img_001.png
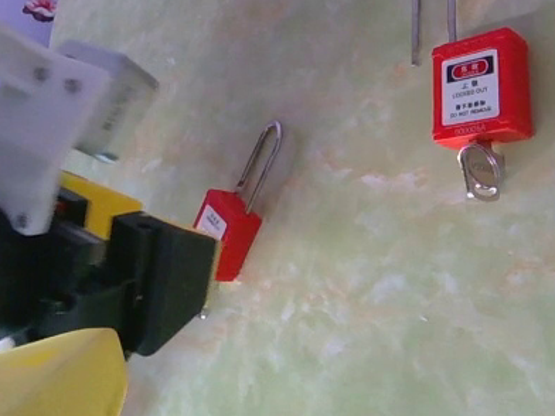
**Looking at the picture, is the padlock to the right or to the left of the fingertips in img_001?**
Right

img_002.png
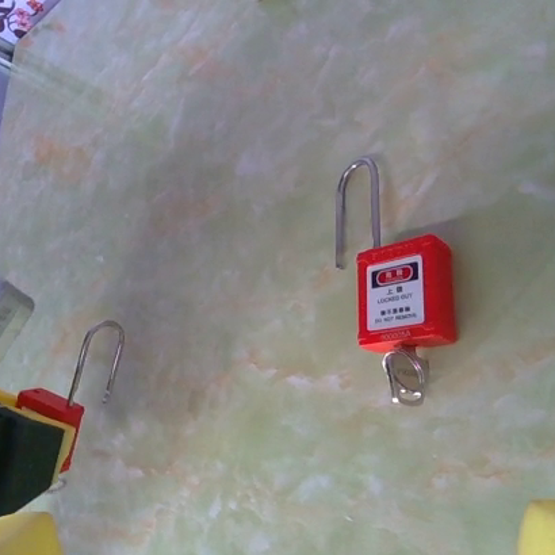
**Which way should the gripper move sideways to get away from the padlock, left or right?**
Left

